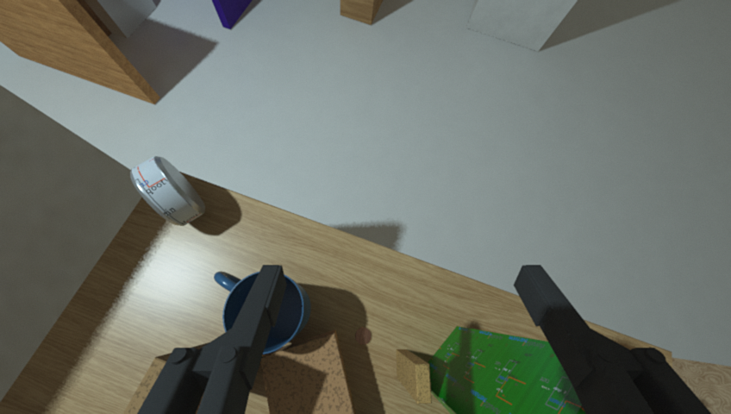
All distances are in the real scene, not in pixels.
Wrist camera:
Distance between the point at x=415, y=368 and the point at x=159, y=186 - 323 mm
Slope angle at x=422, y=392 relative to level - 0°
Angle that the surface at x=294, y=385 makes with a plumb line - 90°
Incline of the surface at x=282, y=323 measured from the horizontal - 0°
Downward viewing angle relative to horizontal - 70°
